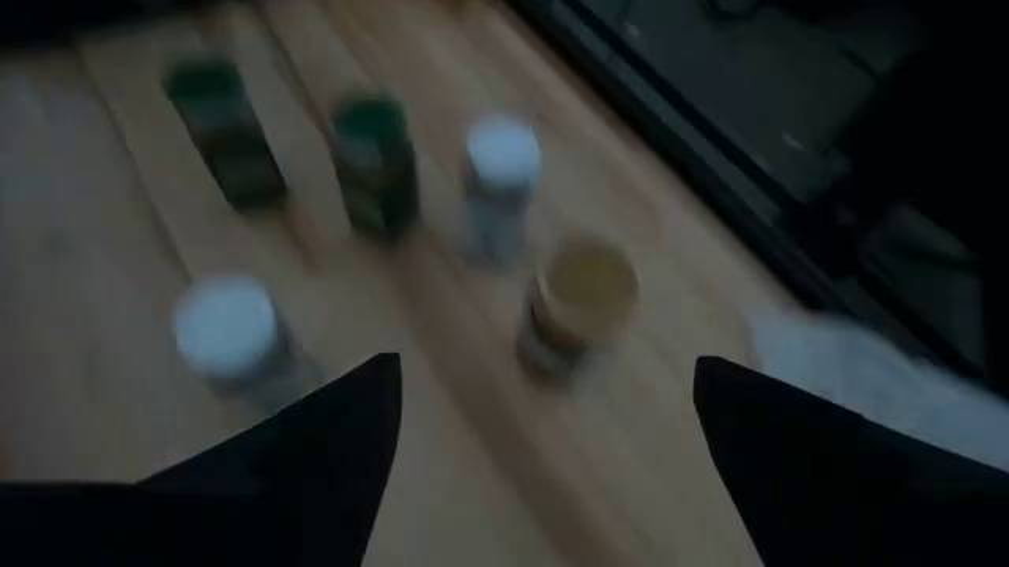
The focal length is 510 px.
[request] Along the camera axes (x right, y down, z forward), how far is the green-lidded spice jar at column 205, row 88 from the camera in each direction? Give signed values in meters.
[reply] [-0.182, -0.118, 0.304]
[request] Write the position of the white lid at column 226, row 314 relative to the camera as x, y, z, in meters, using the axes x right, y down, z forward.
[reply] [-0.136, 0.014, 0.245]
